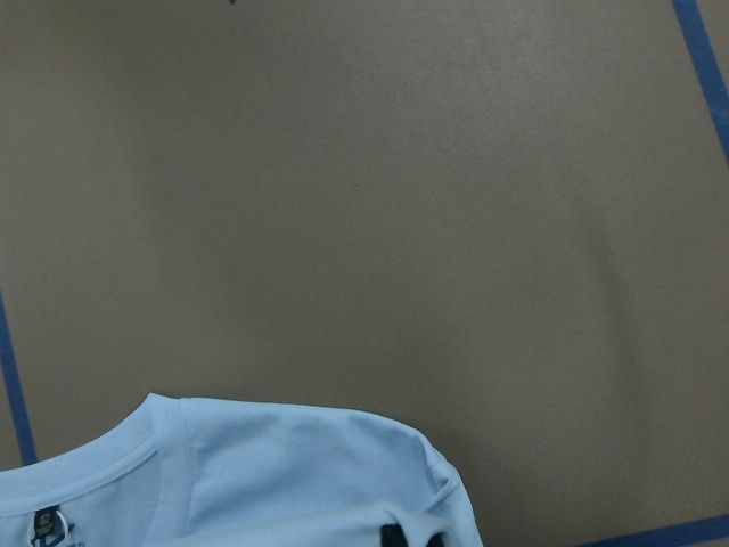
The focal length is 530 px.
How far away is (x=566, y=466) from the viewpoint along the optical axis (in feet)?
0.81

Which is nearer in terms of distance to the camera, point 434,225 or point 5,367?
point 434,225

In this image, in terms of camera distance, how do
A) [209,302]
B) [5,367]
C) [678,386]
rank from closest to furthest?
[678,386], [209,302], [5,367]

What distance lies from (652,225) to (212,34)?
0.25 metres

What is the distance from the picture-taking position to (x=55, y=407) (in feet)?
0.97

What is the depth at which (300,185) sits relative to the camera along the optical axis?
0.28 metres

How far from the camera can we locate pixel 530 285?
254 mm

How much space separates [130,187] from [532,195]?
0.708 ft

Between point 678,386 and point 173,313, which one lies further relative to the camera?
point 173,313

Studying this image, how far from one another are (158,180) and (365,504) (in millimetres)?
202

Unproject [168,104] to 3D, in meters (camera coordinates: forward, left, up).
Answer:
(0.292, 0.110, 0.093)

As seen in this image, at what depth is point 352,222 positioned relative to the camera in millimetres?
271

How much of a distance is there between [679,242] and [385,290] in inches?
5.47

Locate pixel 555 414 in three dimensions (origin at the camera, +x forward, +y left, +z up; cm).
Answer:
(25.0, -9.0, -6.7)

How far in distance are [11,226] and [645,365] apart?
349 mm

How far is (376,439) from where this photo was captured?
259mm

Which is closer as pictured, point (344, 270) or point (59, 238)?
point (344, 270)

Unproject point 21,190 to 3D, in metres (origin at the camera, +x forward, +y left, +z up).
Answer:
(0.306, 0.201, 0.047)

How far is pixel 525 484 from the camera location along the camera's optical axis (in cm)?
25.0

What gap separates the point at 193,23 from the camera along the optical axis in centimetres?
29.2

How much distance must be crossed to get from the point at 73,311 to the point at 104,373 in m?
0.04

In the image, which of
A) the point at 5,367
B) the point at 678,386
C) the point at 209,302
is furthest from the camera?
the point at 5,367

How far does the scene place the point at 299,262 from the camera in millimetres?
275
